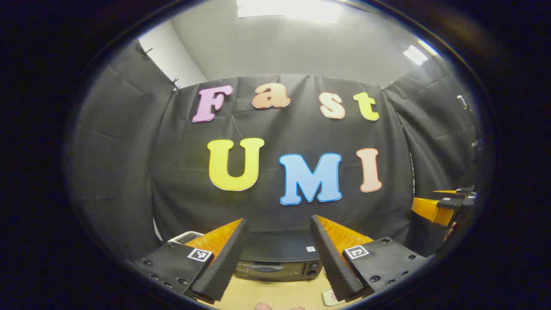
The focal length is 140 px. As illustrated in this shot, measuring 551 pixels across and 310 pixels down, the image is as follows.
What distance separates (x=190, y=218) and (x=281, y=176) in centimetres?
68.4

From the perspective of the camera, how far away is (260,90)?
88.4cm

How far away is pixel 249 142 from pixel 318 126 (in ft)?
1.458

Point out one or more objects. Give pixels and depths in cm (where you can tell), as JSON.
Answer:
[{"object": "white toaster", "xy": [186, 237], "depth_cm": 49.9}, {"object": "table", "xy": [275, 294]}, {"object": "electric oven", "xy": [277, 260], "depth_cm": 36.2}]

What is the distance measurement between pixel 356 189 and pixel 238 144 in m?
0.790

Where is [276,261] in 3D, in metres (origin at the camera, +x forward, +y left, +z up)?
(0.356, -0.003, -0.416)

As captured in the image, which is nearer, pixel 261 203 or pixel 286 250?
pixel 286 250

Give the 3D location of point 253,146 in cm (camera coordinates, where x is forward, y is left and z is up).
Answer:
(78.7, 12.4, 8.1)

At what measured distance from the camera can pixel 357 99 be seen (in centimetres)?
84.0

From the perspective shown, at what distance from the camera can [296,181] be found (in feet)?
2.459

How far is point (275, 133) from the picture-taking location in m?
0.813

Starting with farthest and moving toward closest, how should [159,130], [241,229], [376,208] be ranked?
[159,130], [376,208], [241,229]

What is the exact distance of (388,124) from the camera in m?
0.782

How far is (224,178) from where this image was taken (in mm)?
750

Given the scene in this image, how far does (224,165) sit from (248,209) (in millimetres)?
320

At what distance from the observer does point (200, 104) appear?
2.899ft

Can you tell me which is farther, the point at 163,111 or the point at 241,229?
the point at 163,111

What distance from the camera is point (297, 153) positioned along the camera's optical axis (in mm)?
784
